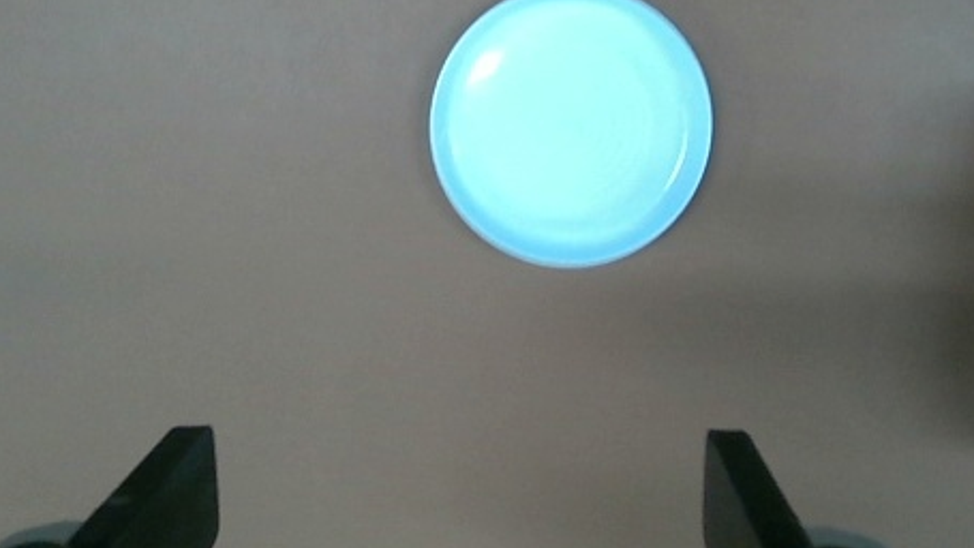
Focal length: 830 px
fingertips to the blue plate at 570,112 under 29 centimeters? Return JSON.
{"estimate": false}
